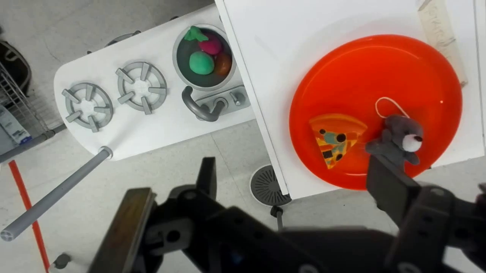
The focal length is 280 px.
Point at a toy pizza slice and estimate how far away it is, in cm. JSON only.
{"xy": [338, 130], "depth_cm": 32.3}
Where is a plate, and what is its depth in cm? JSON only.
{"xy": [384, 65], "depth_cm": 30.9}
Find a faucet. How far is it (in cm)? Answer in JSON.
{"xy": [206, 116], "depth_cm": 59.0}
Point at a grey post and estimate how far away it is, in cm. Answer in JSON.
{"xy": [27, 218], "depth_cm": 54.5}
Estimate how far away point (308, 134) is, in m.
0.34
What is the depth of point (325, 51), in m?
0.32
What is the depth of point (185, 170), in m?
1.39
